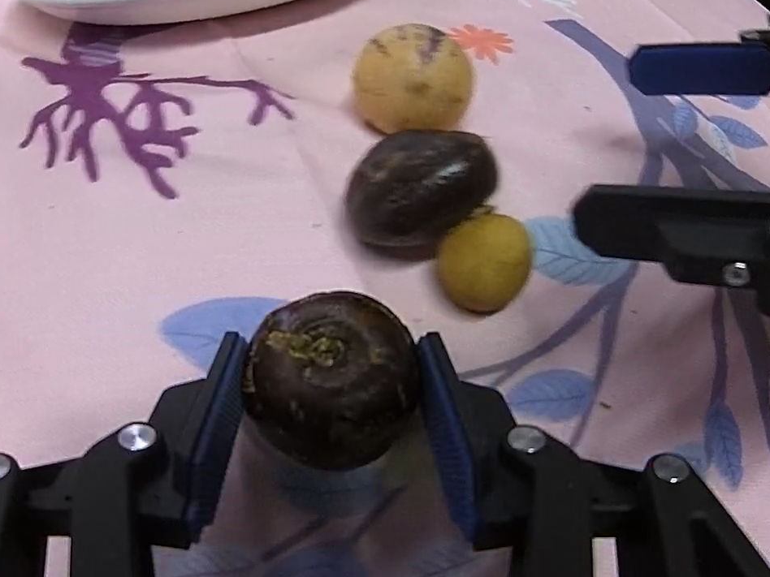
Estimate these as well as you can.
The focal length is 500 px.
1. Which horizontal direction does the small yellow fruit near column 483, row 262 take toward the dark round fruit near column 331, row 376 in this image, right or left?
left
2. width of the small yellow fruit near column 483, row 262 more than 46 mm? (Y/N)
N
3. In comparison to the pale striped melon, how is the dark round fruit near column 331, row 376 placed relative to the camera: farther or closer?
closer
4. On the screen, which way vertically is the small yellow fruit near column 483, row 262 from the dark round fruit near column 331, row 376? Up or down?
up
